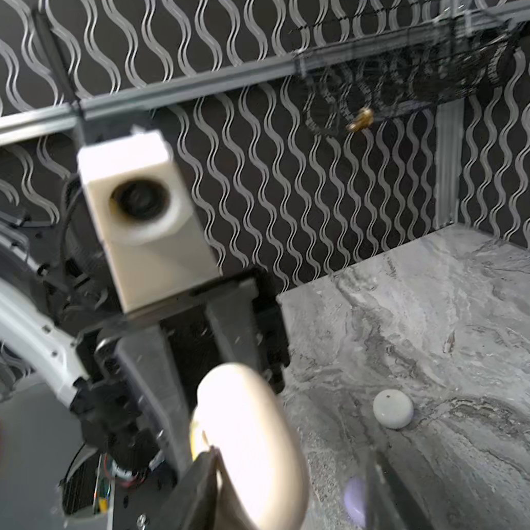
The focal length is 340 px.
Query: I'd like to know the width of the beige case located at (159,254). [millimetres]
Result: 37 mm.
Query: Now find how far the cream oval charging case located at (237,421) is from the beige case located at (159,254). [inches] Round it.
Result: 3 in.
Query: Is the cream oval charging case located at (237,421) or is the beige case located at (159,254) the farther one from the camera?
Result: The beige case.
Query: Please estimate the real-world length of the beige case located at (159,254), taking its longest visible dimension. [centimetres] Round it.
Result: 7 cm.
